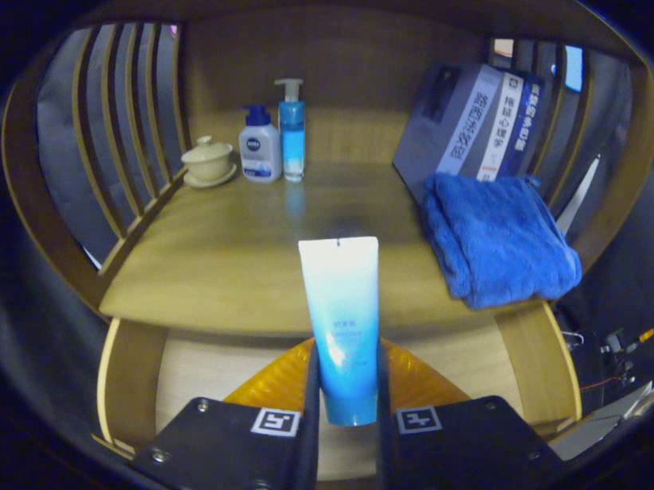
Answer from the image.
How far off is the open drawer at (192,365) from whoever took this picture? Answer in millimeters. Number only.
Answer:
255
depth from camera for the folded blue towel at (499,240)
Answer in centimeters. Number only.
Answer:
22.1
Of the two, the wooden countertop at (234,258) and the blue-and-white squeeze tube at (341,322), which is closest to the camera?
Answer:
blue-and-white squeeze tube
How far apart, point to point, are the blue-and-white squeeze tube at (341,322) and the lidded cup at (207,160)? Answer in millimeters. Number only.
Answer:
342
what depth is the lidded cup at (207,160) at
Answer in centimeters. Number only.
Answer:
31.7
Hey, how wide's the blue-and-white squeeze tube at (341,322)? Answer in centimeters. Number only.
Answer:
3.0
